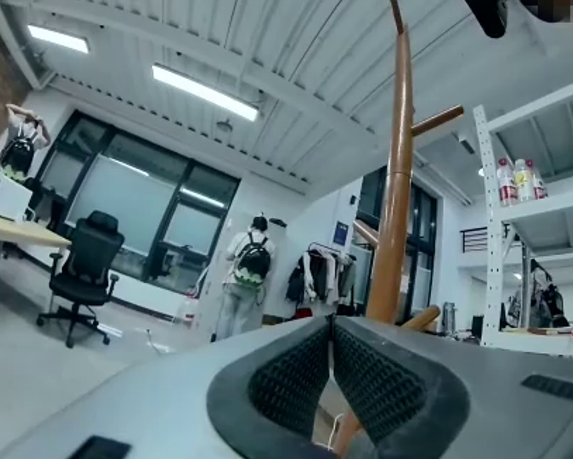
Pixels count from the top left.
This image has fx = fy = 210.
distance camera to point (380, 107): 184 cm
point (140, 135) depth from viewpoint: 335 cm
depth at point (338, 23): 120 cm
closest to lens, point (203, 190) or point (186, 318): point (186, 318)
point (294, 209) camera range: 378 cm
range point (338, 23) to point (186, 318): 373 cm
point (380, 107) / point (294, 209) distance: 228 cm
